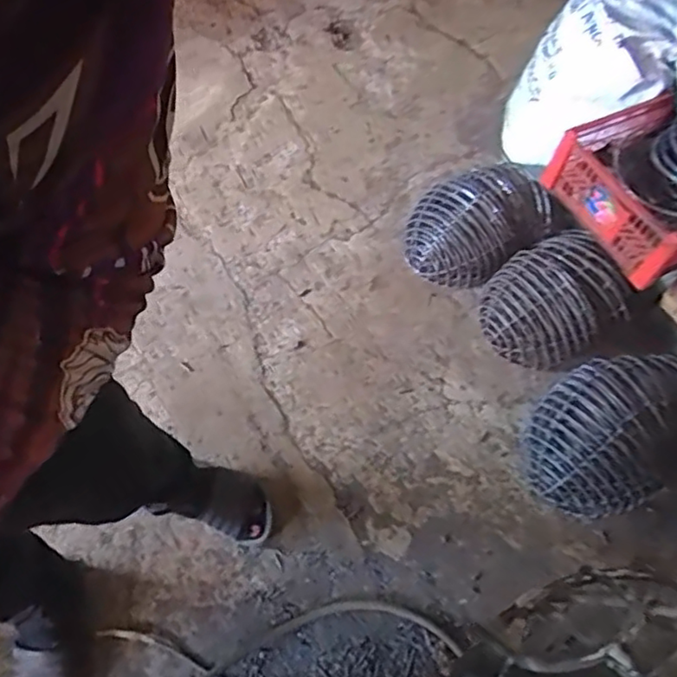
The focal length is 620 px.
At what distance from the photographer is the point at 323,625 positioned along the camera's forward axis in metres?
1.099

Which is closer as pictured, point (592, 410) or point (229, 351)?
point (592, 410)

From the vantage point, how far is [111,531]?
1140 millimetres

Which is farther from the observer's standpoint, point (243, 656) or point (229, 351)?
point (229, 351)

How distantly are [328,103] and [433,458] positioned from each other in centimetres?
93.5

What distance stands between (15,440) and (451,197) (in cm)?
120.1

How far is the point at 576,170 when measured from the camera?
1.228 metres

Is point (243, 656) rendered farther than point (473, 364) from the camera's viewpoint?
No

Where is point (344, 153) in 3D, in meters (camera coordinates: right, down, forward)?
(0.015, -0.468, 1.548)

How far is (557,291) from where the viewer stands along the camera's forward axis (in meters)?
1.260

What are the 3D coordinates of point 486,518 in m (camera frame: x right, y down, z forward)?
(0.274, 0.331, 1.204)

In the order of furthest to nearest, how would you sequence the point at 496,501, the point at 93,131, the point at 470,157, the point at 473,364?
the point at 470,157, the point at 473,364, the point at 496,501, the point at 93,131

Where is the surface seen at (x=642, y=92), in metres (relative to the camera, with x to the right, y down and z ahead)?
(0.611, -0.498, 1.261)

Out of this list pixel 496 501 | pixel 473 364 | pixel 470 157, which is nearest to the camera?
pixel 496 501

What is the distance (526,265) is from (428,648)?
0.737 m

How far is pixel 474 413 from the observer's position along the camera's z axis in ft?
4.191

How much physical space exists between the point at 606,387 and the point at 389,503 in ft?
1.482

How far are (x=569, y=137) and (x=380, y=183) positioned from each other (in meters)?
0.451

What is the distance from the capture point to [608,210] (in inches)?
47.50

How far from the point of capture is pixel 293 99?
1.564 meters

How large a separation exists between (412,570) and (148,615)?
1.525 ft

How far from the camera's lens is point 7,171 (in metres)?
0.211

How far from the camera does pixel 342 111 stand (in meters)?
1.578
